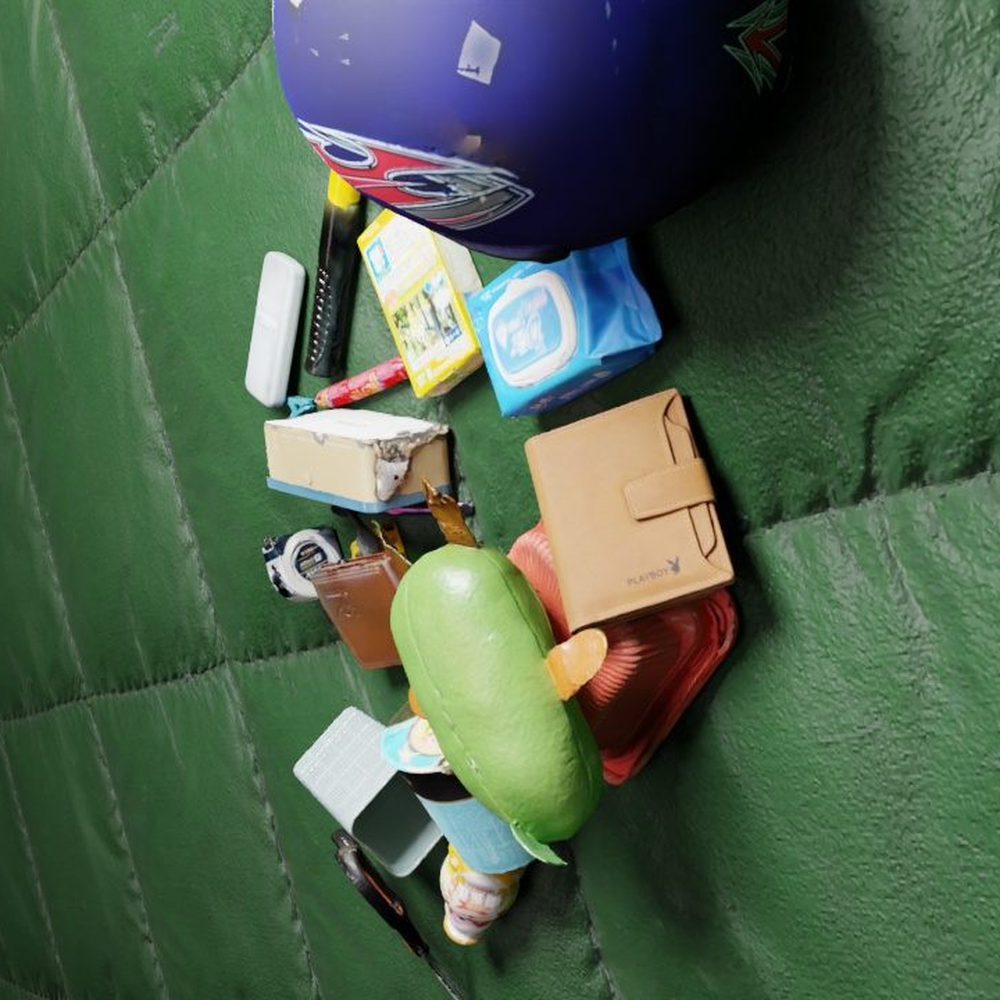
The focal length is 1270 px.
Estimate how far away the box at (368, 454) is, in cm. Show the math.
Opposite edges: (265, 460), (447, 460)
True size across the line of sight ≈ 14.8 cm
Size in pixels = 447 - 265 = 182 px
Depth = focal length × true size / size in pixels = 1270 × 14.8 / 182 = 103.3 cm
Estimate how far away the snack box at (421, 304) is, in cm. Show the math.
Opposite edges: (383, 210), (449, 391)
True size across the line of sight ≈ 14.4 cm
Size in pixels = √((449 - 383)² + (391 - 210)²) = 193 px
Depth = focal length × true size / size in pixels = 1270 × 14.4 / 193 = 94.8 cm
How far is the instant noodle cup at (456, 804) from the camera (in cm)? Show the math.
Opposite edges: (391, 720), (512, 872)
True size across the line of sight ≈ 14.4 cm
Size in pixels = √((512 - 391)² + (872 - 720)²) = 194 px
Depth = focal length × true size / size in pixels = 1270 × 14.4 / 194 = 94.3 cm
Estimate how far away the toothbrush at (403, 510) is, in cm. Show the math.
Opposite edges: (332, 507), (476, 509)
True size across the line of sight ≈ 12.0 cm
Size in pixels = √((476 - 332)² + (509 - 507)²) = 144 px
Depth = focal length × true size / size in pixels = 1270 × 12.0 / 144 = 105.8 cm
